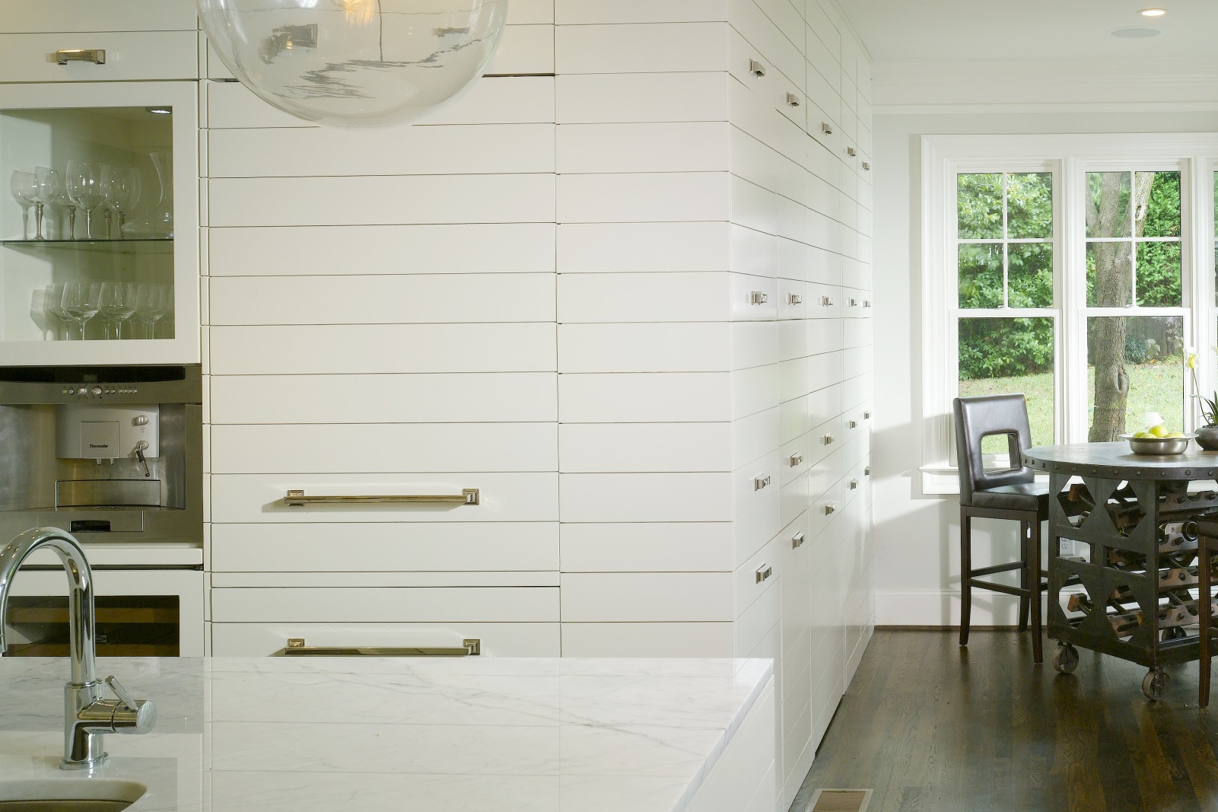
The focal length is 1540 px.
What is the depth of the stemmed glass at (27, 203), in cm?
371.1
